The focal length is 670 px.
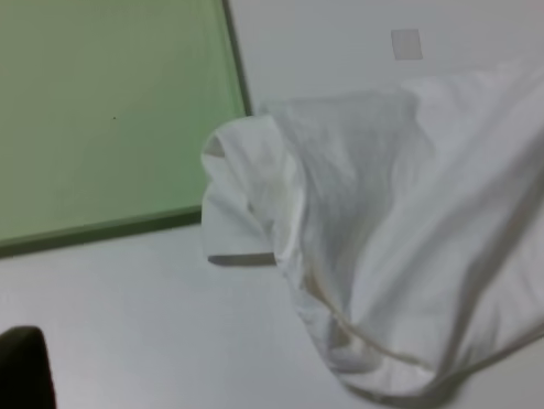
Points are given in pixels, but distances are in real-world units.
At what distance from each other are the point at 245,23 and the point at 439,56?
0.366ft

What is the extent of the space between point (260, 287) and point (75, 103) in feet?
0.44

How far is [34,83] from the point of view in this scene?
0.36m

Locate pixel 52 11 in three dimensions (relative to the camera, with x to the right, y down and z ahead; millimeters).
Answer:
(-123, -108, 384)

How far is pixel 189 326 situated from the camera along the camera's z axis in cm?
31.7

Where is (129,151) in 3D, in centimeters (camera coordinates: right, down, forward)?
(-7.1, -2.6, 33.8)

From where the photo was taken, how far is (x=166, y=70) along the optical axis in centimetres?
36.2

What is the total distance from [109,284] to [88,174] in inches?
2.15

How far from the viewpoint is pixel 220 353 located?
0.31 m

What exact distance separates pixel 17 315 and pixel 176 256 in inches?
3.05

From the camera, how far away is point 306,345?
314mm

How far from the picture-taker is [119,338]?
1.024ft

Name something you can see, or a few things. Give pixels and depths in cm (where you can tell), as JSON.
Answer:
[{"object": "tray", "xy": [74, 78], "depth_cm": 35.9}, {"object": "shirt", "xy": [460, 221]}]

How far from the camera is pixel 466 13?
0.39m

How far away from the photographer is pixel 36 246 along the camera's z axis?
0.34 metres
